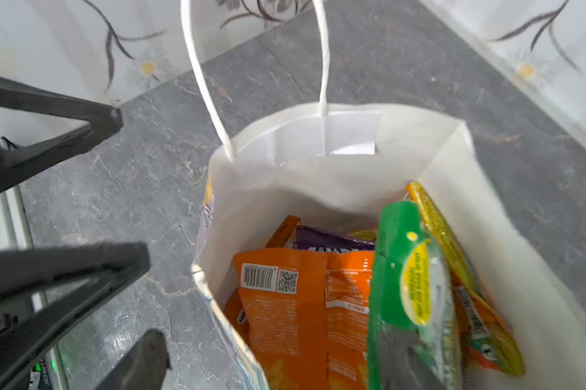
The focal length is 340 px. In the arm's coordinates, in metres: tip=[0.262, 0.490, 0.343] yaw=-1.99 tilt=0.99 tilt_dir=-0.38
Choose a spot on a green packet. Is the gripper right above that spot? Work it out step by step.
Green packet: pixel (411, 293)
Spot straight below the gripper: (280, 359)
Gap right in the image ≈ 0.057 m
Gap up in the image ≈ 0.020 m
Image right, in the arm's axes = (cos(yaw), sin(yaw)) = (cos(-1.99), sin(-1.99)) = (-0.407, -0.913)
Image up, in the arm's axes = (-sin(yaw), cos(yaw)) = (0.913, -0.407)
Move = gap right × image right + gap up × image up = 0.057 × (-0.407, -0.913) + 0.020 × (0.913, -0.407) = (-0.005, -0.060) m
Target = tip + move = (0.262, 0.490) + (-0.005, -0.060) = (0.257, 0.430) m
Distance to move = √((-0.005)² + (-0.060)²) = 0.060 m
Lined up (within 0.02 m)? 0.060 ≥ 0.02, so no
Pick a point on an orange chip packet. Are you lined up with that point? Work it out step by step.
Orange chip packet: pixel (304, 291)
Spot straight below the gripper: (280, 359)
Gap right in the image ≈ 0.020 m
Gap up in the image ≈ 0.042 m
Image right, in the arm's axes = (cos(yaw), sin(yaw)) = (cos(-1.99), sin(-1.99)) = (-0.407, -0.913)
Image up, in the arm's axes = (-sin(yaw), cos(yaw)) = (0.913, -0.407)
Move = gap right × image right + gap up × image up = 0.020 × (-0.407, -0.913) + 0.042 × (0.913, -0.407) = (0.030, -0.035) m
Target = tip + move = (0.262, 0.490) + (0.030, -0.035) = (0.292, 0.455) m
Distance to move = √(0.030² + (-0.035)²) = 0.046 m
Lined up (within 0.02 m)? 0.046 ≥ 0.02, so no
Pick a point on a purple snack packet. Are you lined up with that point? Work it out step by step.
Purple snack packet: pixel (314, 239)
Spot straight below the gripper: (280, 359)
Gap right in the image ≈ 0.033 m
Gap up in the image ≈ 0.089 m
Image right, in the arm's axes = (cos(yaw), sin(yaw)) = (cos(-1.99), sin(-1.99)) = (-0.407, -0.913)
Image up, in the arm's axes = (-sin(yaw), cos(yaw)) = (0.913, -0.407)
Move = gap right × image right + gap up × image up = 0.033 × (-0.407, -0.913) + 0.089 × (0.913, -0.407) = (0.068, -0.066) m
Target = tip + move = (0.262, 0.490) + (0.068, -0.066) = (0.330, 0.424) m
Distance to move = √(0.068² + (-0.066)²) = 0.095 m
Lined up (within 0.02 m)? 0.095 ≥ 0.02, so no
